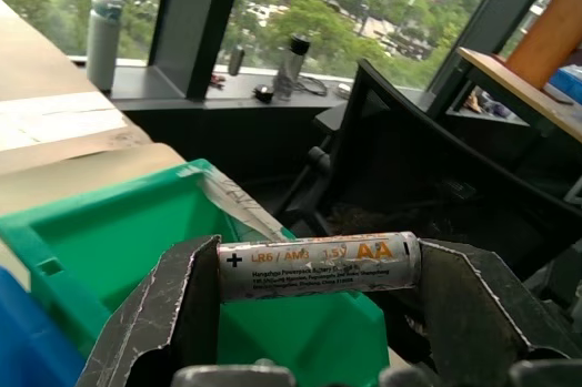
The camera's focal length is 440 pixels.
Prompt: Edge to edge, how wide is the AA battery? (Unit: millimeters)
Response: About 13 mm.

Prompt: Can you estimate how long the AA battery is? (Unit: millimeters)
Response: About 46 mm.

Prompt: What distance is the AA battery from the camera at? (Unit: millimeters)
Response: About 101 mm.

